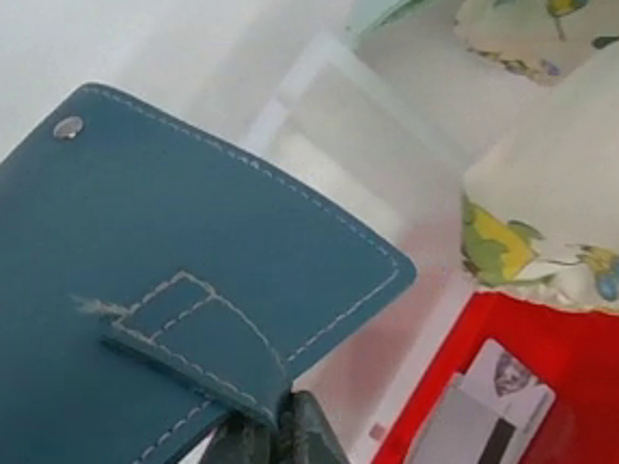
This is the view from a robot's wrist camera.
[request] Distance of the white bin at pixel column 322, row 106 from the lens?
A. 0.194m
B. 0.425m
C. 0.088m
D. 0.040m
[reply] B
[request] depth of the teal-blue card holder at pixel column 1, row 374
A. 0.195m
B. 0.134m
[reply] B
[request] Point column 39, row 273 nearer to the lens than the red bin at pixel column 617, row 374?
A. Yes
B. No
[reply] A
[request] Camera distance of point column 184, row 322?
A. 0.435m
B. 0.243m
C. 0.136m
D. 0.777m
[reply] C
